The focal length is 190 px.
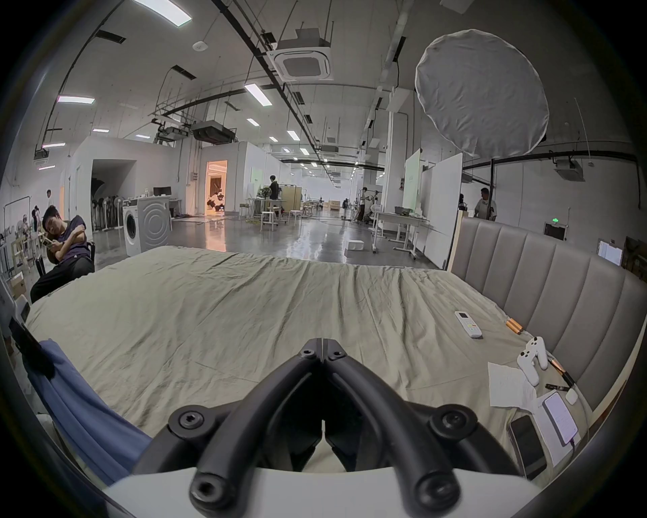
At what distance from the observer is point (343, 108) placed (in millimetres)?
5595

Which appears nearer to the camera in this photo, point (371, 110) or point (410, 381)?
point (410, 381)

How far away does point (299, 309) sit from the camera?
1.843 feet

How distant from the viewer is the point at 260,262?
919mm

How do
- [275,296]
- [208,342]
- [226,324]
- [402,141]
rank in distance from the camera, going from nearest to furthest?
[208,342] < [226,324] < [275,296] < [402,141]

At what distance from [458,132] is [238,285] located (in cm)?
147.0

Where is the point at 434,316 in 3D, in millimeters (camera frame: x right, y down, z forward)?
(370, 189, 554)

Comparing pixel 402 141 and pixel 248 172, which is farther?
pixel 248 172

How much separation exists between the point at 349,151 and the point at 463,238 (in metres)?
7.573

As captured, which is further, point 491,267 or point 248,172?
point 248,172

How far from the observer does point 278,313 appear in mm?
528

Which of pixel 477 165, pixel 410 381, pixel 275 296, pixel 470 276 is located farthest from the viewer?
pixel 477 165

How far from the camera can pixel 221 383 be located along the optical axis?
27.2 cm

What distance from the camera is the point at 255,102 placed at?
16.465 feet

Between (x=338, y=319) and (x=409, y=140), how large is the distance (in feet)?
21.449

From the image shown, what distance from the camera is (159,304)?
0.451 m

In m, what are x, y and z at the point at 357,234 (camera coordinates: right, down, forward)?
(0.876, -0.647, 4.969)

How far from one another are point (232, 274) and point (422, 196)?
13.222 feet

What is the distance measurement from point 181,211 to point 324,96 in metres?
6.720

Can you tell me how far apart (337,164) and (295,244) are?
483.9 centimetres

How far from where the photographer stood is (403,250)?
3721 millimetres

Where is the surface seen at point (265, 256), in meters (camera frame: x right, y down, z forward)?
(-0.323, -0.014, 1.020)

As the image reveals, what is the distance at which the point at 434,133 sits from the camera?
528.7 cm
